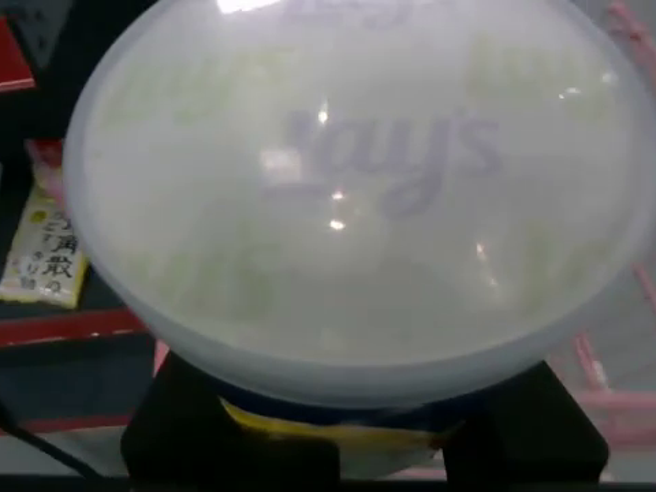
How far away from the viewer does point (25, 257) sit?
0.630m

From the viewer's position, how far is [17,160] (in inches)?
29.29

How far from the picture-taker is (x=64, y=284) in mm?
614

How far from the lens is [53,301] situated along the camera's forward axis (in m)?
0.608

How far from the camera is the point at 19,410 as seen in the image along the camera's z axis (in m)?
0.946

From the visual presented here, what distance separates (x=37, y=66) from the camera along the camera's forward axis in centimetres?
26.6

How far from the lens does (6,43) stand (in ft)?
0.842

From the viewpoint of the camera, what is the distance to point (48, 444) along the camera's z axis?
97.8cm

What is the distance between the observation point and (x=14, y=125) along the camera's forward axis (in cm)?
67.7
